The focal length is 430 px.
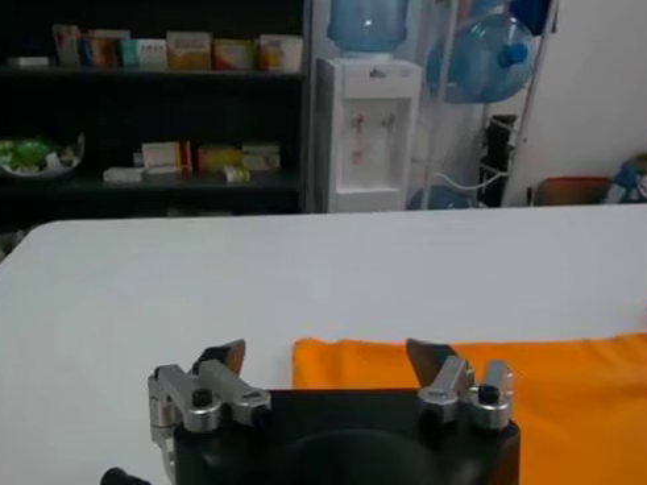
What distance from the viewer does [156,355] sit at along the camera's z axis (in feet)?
1.05

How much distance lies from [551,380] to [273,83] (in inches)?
60.93

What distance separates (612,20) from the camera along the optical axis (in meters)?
1.82

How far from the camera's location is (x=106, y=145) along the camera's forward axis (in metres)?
1.66

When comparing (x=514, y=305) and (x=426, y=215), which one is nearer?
(x=514, y=305)

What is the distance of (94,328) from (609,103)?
7.663 ft

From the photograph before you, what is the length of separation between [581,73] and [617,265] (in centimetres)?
181.7

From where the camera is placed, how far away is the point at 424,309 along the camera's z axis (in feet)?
1.27

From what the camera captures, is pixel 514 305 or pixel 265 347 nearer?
pixel 265 347

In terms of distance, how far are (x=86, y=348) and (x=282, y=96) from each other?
1514 mm

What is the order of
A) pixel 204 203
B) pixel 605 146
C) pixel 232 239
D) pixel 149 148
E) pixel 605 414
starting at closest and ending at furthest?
pixel 605 414, pixel 232 239, pixel 149 148, pixel 204 203, pixel 605 146

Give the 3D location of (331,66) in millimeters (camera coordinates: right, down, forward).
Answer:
(24, -561, 1386)

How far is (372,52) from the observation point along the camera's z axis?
1445 millimetres

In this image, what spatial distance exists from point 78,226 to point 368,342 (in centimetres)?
37.8

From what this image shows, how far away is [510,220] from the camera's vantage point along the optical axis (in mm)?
560

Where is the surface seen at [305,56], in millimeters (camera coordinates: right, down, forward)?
(-62, -619, 1440)

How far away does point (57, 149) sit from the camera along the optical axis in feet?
5.14

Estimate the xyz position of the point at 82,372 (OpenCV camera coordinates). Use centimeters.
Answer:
(-17.4, 9.3, 30.3)

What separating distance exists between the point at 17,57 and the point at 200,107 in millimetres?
647

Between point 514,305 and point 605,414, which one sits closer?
point 605,414

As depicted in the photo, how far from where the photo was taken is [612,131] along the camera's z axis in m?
2.07

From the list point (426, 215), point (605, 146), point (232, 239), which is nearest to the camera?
point (232, 239)

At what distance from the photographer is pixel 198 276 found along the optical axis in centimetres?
41.9
